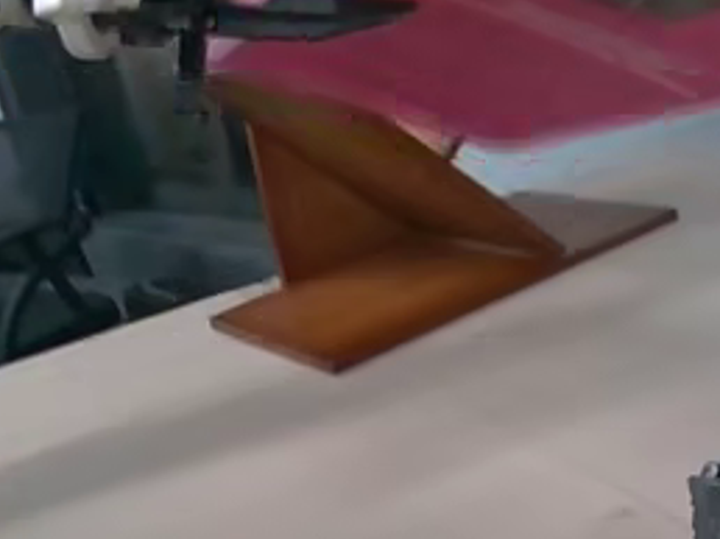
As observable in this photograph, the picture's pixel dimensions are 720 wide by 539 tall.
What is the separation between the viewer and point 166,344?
0.762 m

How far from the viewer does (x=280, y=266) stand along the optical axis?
2.601ft

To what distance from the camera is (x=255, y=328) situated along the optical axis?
2.387 feet

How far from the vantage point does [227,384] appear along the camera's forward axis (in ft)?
2.179

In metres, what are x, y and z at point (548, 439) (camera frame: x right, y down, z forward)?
(0.085, 0.078, 0.512)

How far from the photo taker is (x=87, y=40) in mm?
404

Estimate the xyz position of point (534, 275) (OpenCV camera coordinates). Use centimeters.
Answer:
(10.7, 0.5, 71.0)

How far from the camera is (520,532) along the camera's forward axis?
44.0 cm

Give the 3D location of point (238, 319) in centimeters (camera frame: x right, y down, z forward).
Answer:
(-8.3, 3.5, 75.0)

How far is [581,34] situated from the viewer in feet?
1.269

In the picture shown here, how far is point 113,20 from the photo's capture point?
1.329 feet

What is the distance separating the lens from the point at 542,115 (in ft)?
1.580

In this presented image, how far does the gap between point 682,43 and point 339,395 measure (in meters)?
0.291
